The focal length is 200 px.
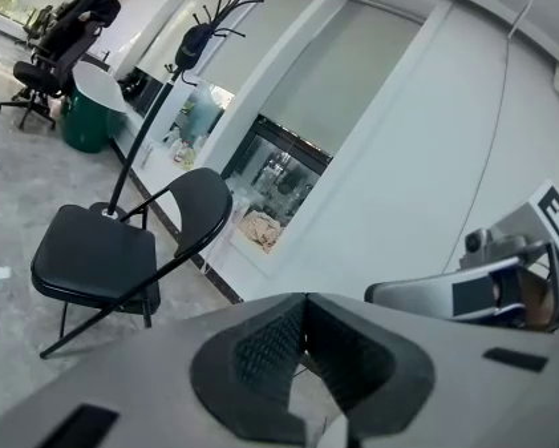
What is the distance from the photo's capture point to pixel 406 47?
96.8 centimetres

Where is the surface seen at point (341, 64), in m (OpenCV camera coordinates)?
(0.447, -1.183, 1.169)

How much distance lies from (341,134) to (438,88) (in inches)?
27.11

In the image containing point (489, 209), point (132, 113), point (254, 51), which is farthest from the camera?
point (132, 113)

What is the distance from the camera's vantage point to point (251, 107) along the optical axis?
4.451 feet

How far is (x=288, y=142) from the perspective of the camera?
4.755 feet

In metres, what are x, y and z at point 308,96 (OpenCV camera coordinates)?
(0.201, -0.935, 1.284)

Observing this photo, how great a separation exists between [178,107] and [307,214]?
5.782 feet

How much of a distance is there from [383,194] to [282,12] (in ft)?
6.21

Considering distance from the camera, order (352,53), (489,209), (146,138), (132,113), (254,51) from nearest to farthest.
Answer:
(489,209)
(352,53)
(254,51)
(146,138)
(132,113)

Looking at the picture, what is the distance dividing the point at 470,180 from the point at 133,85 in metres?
3.99

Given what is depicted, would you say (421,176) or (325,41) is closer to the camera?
(421,176)

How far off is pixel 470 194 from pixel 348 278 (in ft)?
2.70

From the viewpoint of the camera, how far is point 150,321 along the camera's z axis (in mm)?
560

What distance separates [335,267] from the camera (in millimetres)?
1109

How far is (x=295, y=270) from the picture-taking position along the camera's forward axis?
1.20 meters

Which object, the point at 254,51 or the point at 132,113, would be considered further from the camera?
the point at 132,113

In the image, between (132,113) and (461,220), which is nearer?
(461,220)

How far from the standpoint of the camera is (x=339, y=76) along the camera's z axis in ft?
3.89

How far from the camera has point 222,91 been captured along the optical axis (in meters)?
1.57

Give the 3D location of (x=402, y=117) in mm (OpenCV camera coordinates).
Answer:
(689, -585, 900)

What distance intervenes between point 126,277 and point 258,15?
2329 millimetres

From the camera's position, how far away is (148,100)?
2128 mm
